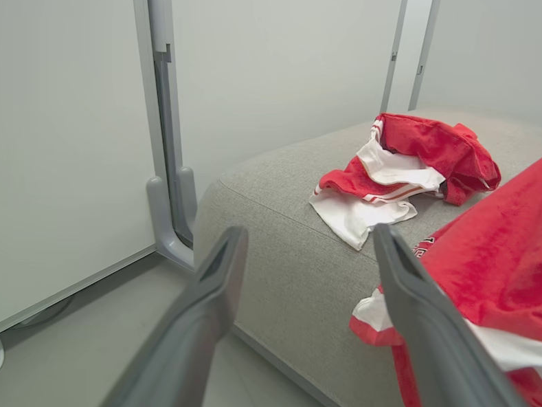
**What's the range from the camera to the point at [20, 84]?**
53.1 cm

**Looking from the camera, how much further away is the point at [396, 11] than the point at [68, 364]?**
64.4 cm

**With the point at [380, 394] as zero, what's the depth of the point at [230, 7]?**
38.5 cm

**is the point at [521, 355] nearer to camera compared to the point at [42, 200]
Return a boolean.**
True

**Measure the point at [68, 364] to the point at [521, 355], straight line.**
71.7 cm

